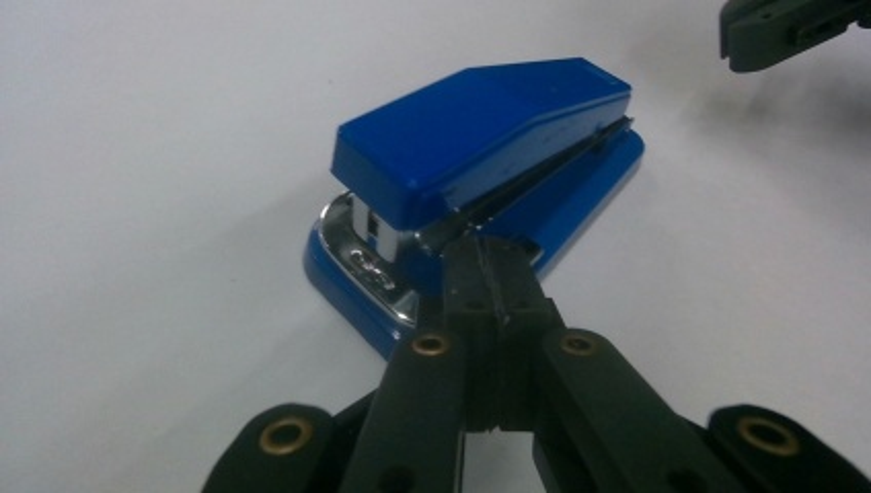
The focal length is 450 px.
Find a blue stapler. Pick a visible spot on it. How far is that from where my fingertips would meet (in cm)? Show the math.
Where the fingertips would meet: at (473, 276), depth ≈ 11.4 cm
Blue stapler: at (498, 155), depth ≈ 9.7 cm
Forward = object depth − fingertip depth = 9.7 − 11.4 = -1.7 cm
Right of the fingertips ≈ 0.4 cm
Down from the fingertips ≈ -2.7 cm
Total distance = √(forward² + right² + down²) = √((-1.7)² + 0.4² + (-2.7)²) = 3.2 cm
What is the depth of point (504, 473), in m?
0.107
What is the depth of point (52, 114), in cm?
15.6
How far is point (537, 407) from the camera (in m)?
0.072
